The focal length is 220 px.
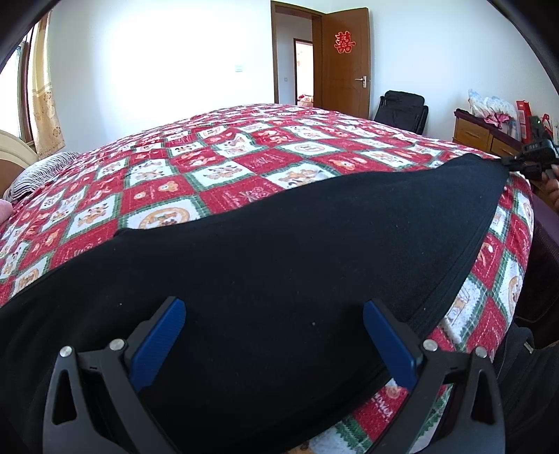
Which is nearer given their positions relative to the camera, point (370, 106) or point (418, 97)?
point (418, 97)

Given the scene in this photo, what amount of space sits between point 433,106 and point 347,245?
241.9 cm

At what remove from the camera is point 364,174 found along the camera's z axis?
20.9 cm

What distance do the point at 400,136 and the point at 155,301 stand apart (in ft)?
2.32

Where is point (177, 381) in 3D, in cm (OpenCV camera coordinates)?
(-4.5, 6.7, 7.7)

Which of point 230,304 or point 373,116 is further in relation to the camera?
point 373,116

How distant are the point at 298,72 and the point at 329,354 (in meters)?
5.09

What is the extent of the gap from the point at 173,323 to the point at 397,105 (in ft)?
8.35

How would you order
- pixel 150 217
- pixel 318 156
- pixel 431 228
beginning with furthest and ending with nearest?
pixel 318 156 > pixel 150 217 > pixel 431 228

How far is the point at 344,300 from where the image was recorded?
0.354 ft

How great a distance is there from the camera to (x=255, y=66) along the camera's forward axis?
1.85m

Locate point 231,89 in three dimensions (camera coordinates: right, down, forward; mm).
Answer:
(-457, -1635, 1913)

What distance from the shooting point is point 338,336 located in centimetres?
9.4

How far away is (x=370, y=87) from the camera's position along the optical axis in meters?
1.87

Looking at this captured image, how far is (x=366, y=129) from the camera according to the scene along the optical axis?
1.850ft

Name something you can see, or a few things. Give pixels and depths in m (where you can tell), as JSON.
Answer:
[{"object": "black bag", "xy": [401, 108], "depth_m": 1.629}, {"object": "brown door", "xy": [344, 59]}, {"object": "striped pillow", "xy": [38, 174]}, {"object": "wooden dresser", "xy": [481, 136]}]

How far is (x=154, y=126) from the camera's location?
67.97 inches

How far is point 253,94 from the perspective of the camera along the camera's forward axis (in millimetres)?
2057
